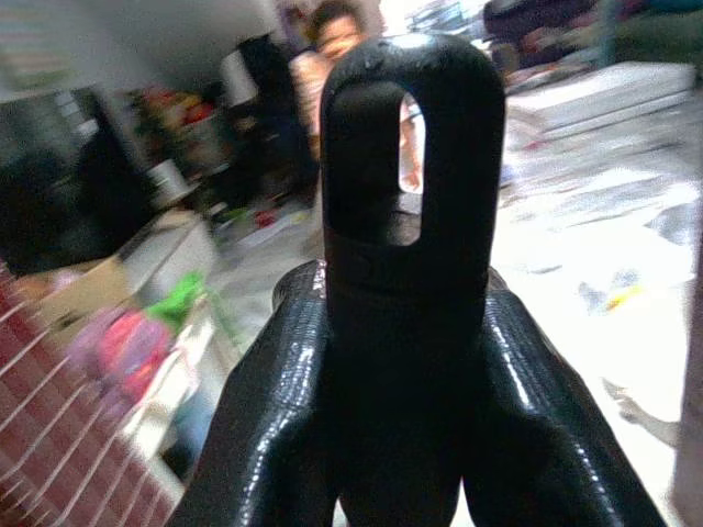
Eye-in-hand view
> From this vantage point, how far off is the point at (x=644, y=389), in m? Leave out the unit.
0.958
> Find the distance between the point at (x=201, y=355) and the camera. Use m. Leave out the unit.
1.100
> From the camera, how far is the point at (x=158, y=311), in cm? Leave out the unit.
108.4
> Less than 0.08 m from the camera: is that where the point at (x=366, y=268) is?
yes
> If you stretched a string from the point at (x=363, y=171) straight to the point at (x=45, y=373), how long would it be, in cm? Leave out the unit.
71.6
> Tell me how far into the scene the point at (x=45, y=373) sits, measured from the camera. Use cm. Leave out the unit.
61.7
